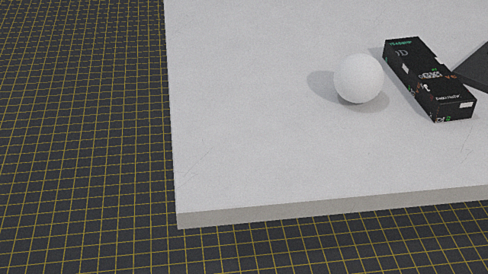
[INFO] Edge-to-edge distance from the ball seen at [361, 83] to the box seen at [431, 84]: 4.7 centimetres
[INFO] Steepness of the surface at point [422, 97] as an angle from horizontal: 90°
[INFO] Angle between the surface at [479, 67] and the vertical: 90°
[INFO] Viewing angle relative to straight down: 51°
